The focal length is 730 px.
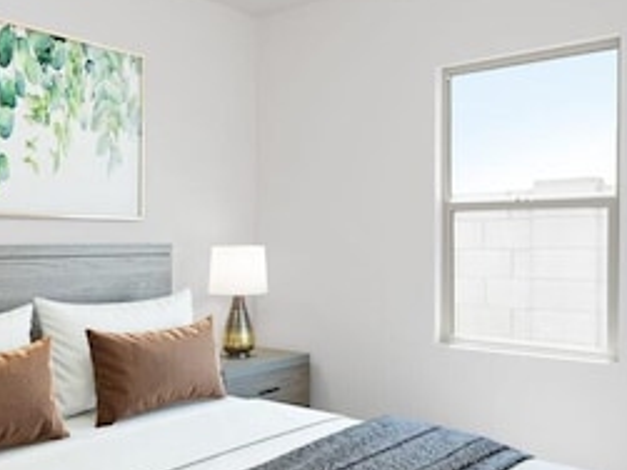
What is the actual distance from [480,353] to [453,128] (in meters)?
1.15

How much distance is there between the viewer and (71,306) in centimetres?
292

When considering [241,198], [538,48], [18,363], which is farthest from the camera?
[241,198]

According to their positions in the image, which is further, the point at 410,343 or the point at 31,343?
the point at 410,343

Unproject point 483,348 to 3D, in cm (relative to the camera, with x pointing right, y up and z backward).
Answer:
(82, -57, -373)

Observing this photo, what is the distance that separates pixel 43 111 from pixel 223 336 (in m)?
1.61

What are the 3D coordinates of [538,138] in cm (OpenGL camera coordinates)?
(103, 44, -367)

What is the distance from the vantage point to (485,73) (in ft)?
12.5

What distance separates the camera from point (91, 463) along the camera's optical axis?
2.12 m

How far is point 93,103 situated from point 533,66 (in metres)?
2.09

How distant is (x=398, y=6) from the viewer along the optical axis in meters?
3.96

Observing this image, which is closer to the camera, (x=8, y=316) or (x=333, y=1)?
(x=8, y=316)

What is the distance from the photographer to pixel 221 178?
4.22 m

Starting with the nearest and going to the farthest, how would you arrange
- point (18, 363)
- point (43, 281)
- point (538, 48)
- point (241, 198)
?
point (18, 363)
point (43, 281)
point (538, 48)
point (241, 198)

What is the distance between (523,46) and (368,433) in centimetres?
203

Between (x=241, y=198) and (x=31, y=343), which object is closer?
(x=31, y=343)

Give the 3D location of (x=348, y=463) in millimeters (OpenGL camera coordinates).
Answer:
(97, -695, -2193)

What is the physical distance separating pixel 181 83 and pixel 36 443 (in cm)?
227

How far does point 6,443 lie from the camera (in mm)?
2166

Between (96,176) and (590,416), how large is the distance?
2515 mm

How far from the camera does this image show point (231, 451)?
2357 millimetres

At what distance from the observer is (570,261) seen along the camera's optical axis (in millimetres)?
3575

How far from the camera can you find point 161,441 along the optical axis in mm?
2395
